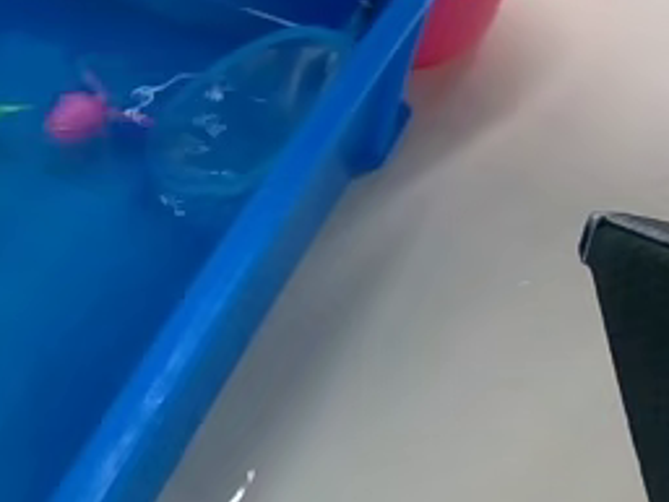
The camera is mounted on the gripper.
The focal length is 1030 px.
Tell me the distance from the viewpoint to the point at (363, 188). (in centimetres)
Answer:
About 37.5cm from the camera.
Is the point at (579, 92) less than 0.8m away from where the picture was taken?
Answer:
yes
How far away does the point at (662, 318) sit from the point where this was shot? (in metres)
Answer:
It's 0.091m away.
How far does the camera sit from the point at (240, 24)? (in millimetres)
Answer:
Around 378mm.
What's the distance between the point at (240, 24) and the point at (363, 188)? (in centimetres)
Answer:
approx 7.5cm
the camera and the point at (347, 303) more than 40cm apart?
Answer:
no
